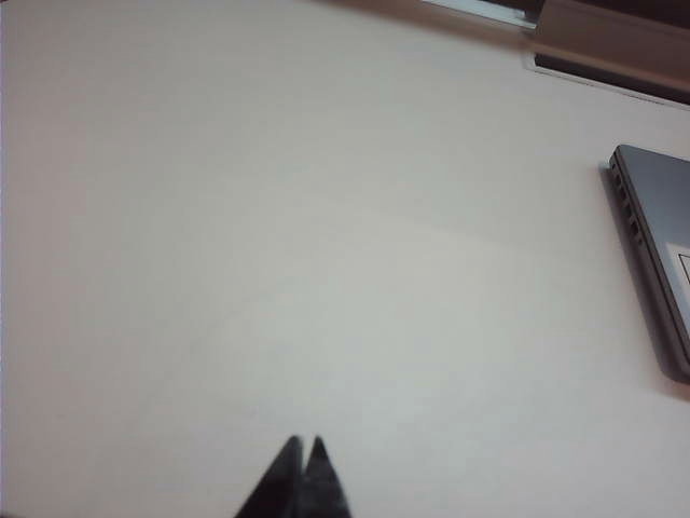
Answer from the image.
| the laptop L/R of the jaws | Right. |
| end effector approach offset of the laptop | 0.29 meters. |
